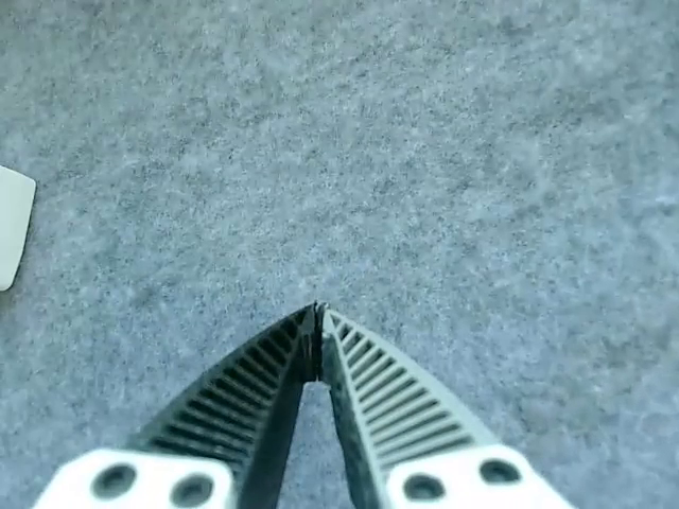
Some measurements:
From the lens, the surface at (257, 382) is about 3.9 in away.
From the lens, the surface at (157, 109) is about 7.4 in away.
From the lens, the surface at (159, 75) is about 7.5 in away.
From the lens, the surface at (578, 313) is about 5.2 in away.
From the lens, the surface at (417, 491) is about 2.9 in away.
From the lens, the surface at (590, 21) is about 6.0 in away.
